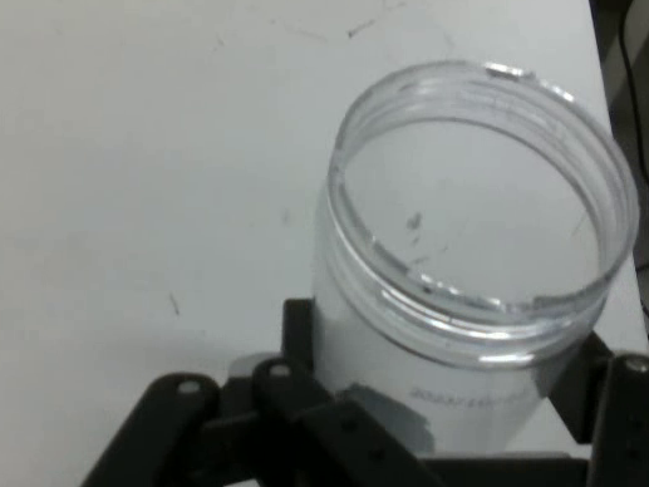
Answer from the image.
- I'd like the distance from the camera to point column 70, row 389. Answer in inches.
- 11.7 inches
- Judging from the image, how far is point column 72, row 201 from point column 70, row 389 (inches)?
- 3.7 inches
- what depth is point column 72, row 201 at
Answer in inches.
- 13.7 inches
- Where along the depth axis is point column 21, row 215, counting from the camera (inches)?
- 13.4 inches
- Guess how far point column 114, row 234 is from the lens. Answer in inches.
- 13.4 inches
- Please identify which of point column 198, row 320 and point column 99, row 113 is nearest the camera.
- point column 198, row 320
- how far apart point column 114, row 234 and point column 99, row 113
Answer in inches.
- 3.0 inches
- Tell me the distance between the camera and point column 1, row 454. Answer in inches.
- 11.0 inches
